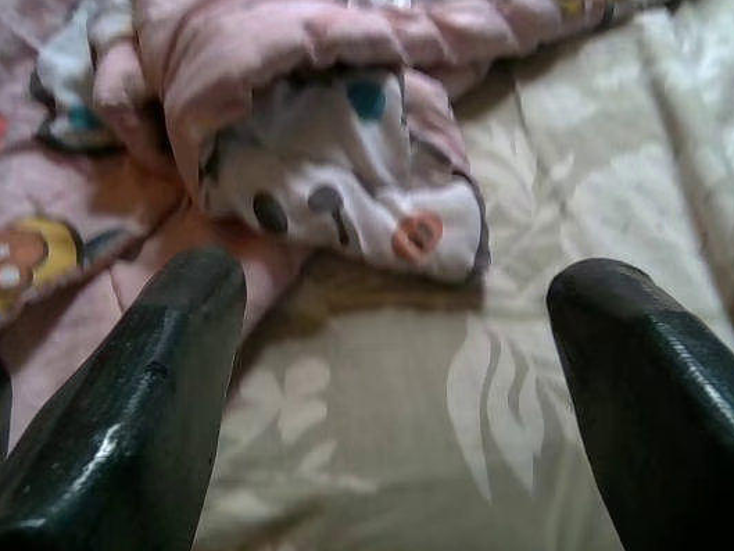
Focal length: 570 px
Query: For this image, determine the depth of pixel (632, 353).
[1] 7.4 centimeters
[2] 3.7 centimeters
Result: 1
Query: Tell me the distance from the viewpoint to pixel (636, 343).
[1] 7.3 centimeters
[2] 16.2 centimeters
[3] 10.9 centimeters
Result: 1
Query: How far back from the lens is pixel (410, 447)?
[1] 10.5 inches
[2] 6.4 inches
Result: 1
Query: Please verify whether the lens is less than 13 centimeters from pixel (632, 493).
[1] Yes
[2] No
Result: 1
